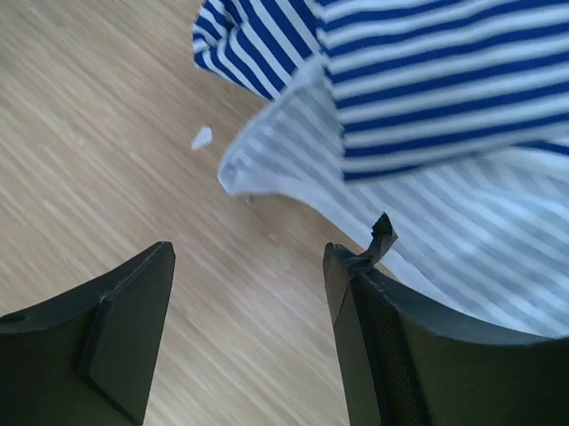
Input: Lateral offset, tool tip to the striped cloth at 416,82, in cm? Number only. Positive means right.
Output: 6.2
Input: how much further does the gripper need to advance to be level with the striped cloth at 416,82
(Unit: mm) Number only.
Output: 43
